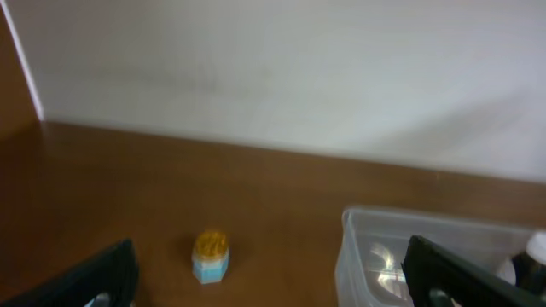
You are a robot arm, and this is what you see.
Prompt: With x increasing rightward, is the step dx from the container at (380, 228) to the image centre positive?
Response: no

Prompt: Holding the gripper still, which way must the bottle at (522, 271) be shifted, left or right as the camera sees it, to end up at the gripper?
Response: left

